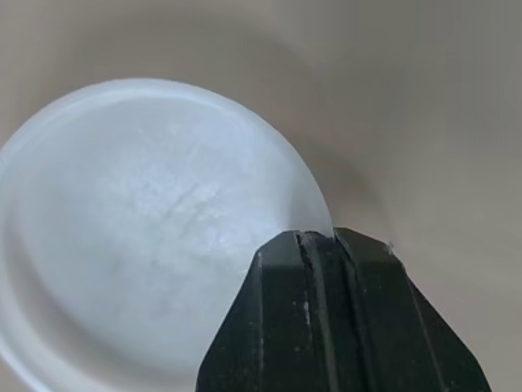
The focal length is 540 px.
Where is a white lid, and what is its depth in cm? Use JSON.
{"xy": [126, 237], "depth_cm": 10.4}
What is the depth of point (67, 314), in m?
0.105
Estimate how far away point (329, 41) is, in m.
0.103
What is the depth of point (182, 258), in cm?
10.6
